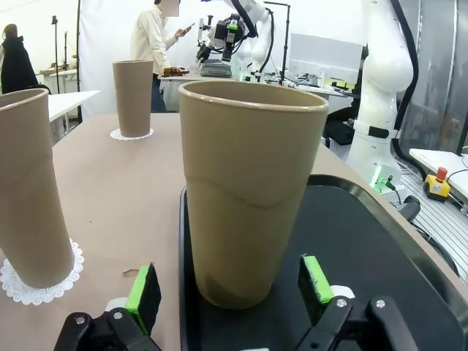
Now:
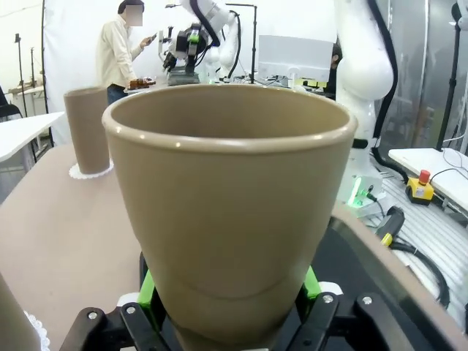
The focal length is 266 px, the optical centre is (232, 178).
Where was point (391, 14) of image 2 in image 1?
[421, 22]
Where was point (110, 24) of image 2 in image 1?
[147, 13]
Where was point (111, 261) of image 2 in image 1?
[151, 200]
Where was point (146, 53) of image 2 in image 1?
[180, 44]
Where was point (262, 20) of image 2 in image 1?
[295, 20]
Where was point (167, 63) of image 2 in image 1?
[200, 55]
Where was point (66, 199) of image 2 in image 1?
[108, 154]
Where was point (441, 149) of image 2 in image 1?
[460, 154]
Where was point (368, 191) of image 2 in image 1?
[387, 180]
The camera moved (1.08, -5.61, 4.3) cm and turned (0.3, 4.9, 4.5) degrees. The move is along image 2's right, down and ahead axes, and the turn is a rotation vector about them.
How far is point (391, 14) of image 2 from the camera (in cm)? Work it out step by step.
Same point in image 1: (421, 22)
Lens distortion: too large to triangulate
Estimated depth ≈ 239.4 cm
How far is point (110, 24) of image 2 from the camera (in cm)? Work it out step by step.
Same point in image 1: (147, 13)
Lens distortion: too large to triangulate
Estimated depth ≈ 164.4 cm
